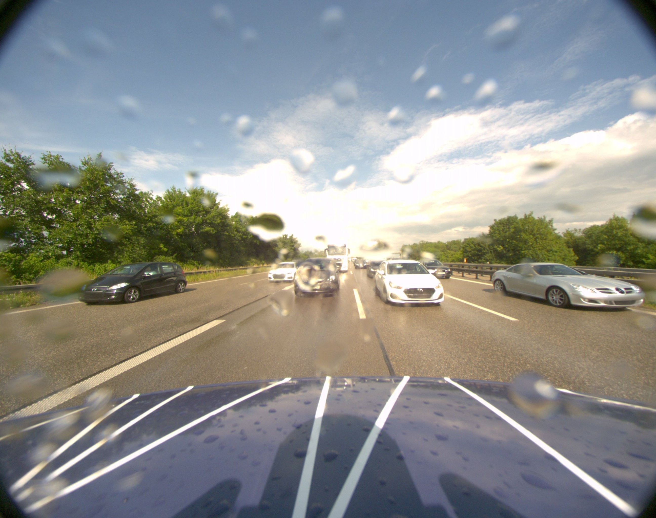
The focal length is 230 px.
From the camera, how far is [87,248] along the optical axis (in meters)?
15.8

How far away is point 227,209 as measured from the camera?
2785 cm

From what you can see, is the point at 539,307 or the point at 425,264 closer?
the point at 539,307

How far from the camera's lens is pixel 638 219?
29070 mm

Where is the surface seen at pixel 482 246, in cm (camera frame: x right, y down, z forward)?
(3848, -370, 5808)

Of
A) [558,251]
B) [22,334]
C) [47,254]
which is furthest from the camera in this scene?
[558,251]

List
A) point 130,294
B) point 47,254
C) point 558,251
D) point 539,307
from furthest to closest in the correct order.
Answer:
1. point 558,251
2. point 47,254
3. point 130,294
4. point 539,307

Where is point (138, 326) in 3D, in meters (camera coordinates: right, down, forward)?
(-5.04, 1.71, 6.10)

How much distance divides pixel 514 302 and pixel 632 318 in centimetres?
263

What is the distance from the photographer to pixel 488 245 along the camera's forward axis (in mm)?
55170

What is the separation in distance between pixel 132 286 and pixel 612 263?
48.1m

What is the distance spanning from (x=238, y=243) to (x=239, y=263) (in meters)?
3.03

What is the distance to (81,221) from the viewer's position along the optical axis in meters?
14.3

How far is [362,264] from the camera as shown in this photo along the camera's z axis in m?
36.1

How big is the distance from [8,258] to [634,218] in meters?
55.9

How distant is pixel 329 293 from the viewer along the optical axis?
8.98m

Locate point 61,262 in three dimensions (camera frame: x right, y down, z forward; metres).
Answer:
(-16.02, 0.06, 13.78)

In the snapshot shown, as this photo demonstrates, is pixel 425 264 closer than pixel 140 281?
No

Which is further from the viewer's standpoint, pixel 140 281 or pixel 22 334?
pixel 140 281

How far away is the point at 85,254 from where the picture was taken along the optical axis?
16023 mm

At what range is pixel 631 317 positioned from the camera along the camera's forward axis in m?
6.03

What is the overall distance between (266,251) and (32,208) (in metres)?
30.6

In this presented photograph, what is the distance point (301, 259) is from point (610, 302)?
70.7 m
